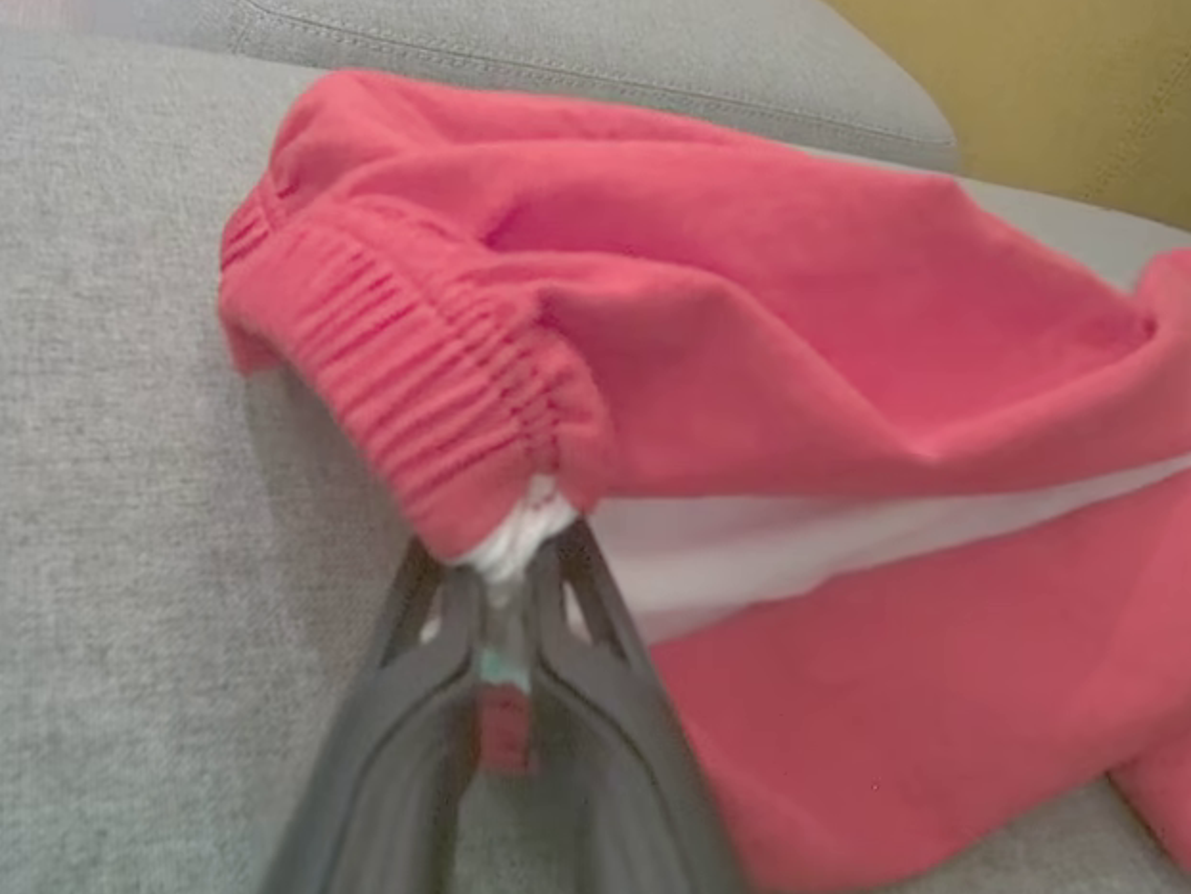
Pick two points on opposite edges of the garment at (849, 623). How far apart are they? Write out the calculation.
True size ≈ 10.3 cm
Edges: (791, 891), (948, 179)
Size in the image = √((948 - 791)² + (891 - 179)²) = 729 px
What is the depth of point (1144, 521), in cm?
15.3
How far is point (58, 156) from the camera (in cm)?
20.5
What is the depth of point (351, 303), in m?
0.096
